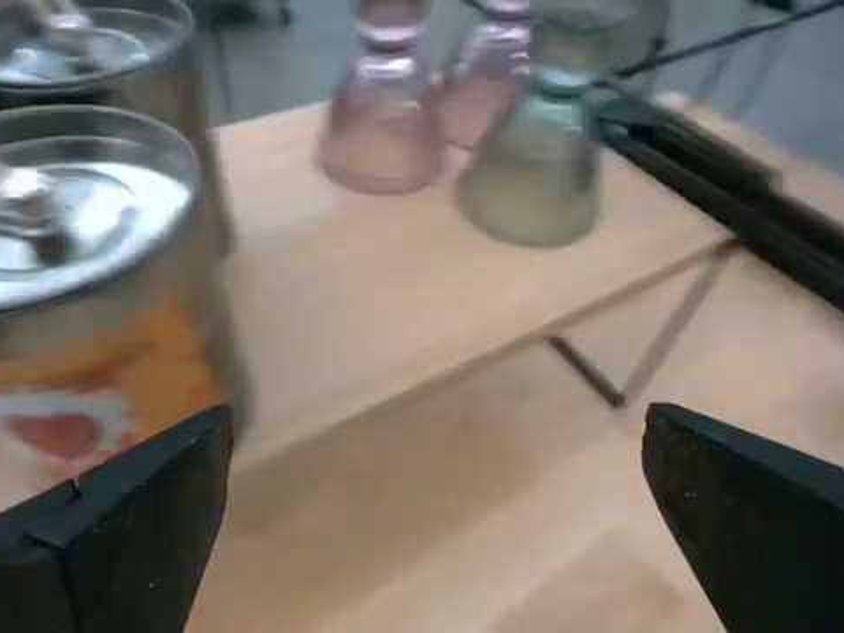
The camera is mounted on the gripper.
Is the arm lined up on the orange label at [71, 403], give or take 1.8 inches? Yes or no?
No.
